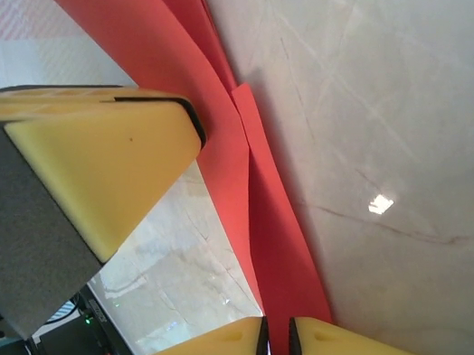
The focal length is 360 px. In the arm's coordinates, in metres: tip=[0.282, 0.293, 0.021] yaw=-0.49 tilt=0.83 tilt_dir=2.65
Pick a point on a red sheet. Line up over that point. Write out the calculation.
Red sheet: at (155, 27)
Spot straight below the gripper: (290, 326)
Offset right in the image ~ -0.049 m
Offset up in the image ~ 0.073 m
Image right, in the arm's axes = (cos(yaw), sin(yaw)) = (cos(-0.49), sin(-0.49)) = (0.882, -0.471)
Image up, in the arm's axes = (-sin(yaw), cos(yaw)) = (0.471, 0.882)
Move = offset right * image right + offset up * image up = -0.049 * (0.882, -0.471) + 0.073 * (0.471, 0.882) = (-0.009, 0.087) m
New position = tip + move = (0.282, 0.293) + (-0.009, 0.087) = (0.273, 0.380) m
Length of the move = sqrt((-0.009)**2 + 0.087**2) = 0.087 m
Lined up to begin with (within 0.02 m)? 0.087 >= 0.02, so no
